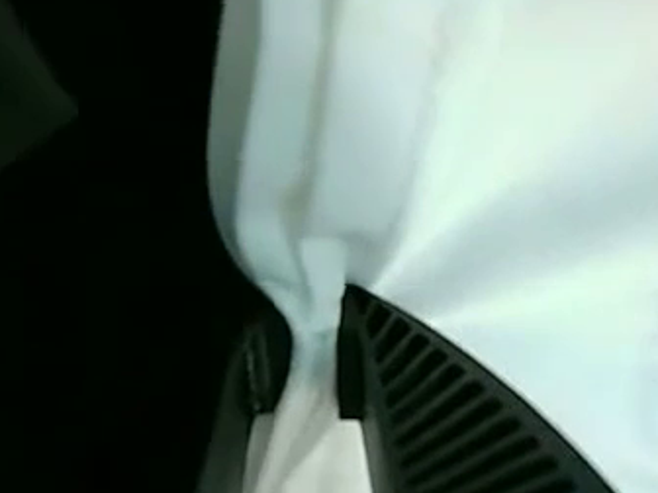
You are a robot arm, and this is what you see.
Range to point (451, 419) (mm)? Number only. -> 109
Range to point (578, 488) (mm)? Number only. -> 96
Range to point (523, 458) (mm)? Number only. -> 101
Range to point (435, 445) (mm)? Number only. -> 106
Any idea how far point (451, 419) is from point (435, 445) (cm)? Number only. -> 0.5
